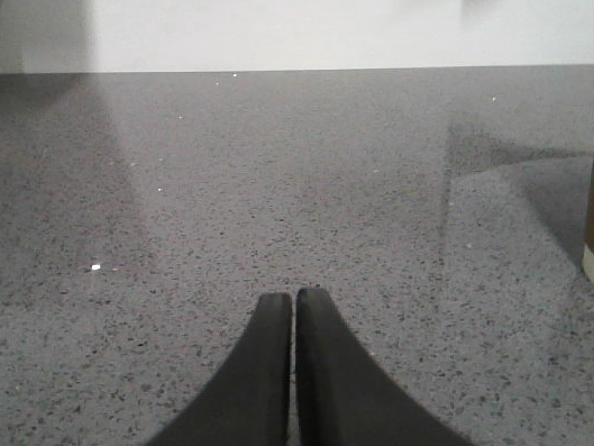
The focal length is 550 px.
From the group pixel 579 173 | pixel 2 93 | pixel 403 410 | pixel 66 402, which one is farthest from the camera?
pixel 2 93

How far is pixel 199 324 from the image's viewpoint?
0.831 ft

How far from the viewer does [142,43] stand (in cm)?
63.2

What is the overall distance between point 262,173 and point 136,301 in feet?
0.487

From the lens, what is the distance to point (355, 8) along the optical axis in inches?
23.74

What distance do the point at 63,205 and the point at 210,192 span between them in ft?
0.302

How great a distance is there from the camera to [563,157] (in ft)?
1.316

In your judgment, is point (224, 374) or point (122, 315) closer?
point (224, 374)

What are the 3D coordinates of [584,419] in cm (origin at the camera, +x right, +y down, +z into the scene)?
(10.4, 7.1, 20.9)

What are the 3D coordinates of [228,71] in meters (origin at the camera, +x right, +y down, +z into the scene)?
(-0.076, -0.170, 0.610)

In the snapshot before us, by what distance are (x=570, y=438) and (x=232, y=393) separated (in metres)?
0.169

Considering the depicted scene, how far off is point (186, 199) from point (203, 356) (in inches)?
5.55

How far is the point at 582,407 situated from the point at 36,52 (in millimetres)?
652

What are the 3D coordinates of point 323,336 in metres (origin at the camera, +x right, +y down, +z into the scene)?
(0.005, 0.019, 0.096)

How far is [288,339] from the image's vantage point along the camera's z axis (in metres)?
0.096

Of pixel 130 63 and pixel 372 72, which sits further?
pixel 130 63

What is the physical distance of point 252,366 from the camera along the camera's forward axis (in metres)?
0.087

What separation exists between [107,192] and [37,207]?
0.042m

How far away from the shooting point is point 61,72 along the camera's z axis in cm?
65.5

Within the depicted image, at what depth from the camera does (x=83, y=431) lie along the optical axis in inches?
8.09

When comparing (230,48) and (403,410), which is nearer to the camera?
(403,410)

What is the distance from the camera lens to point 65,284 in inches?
10.99

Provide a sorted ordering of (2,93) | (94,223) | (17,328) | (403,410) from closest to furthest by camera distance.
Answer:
(403,410) → (17,328) → (94,223) → (2,93)
